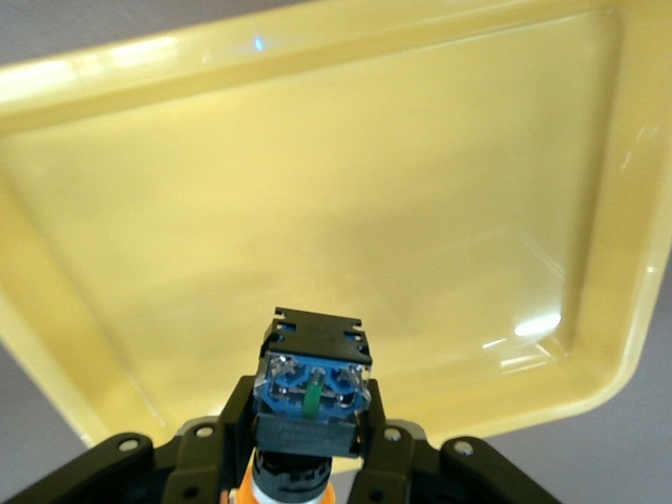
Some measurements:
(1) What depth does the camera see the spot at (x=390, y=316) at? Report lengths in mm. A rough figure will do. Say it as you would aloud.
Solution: two hundred forty-eight millimetres
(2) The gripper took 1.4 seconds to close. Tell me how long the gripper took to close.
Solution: The gripper took 1.4 seconds to close.
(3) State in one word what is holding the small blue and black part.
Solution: Gripper
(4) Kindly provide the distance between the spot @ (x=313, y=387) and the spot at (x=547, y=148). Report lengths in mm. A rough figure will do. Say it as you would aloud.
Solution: one hundred seventy-two millimetres
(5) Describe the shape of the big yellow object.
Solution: Rectangular with rounded corners
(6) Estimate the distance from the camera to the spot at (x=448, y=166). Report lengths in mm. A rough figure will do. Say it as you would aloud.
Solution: two hundred six millimetres
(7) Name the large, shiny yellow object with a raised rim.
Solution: A plastic tray
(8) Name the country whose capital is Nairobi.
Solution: Nairobi is the capital of Kenya.
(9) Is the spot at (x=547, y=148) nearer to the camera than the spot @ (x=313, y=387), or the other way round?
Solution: the spot @ (x=313, y=387)
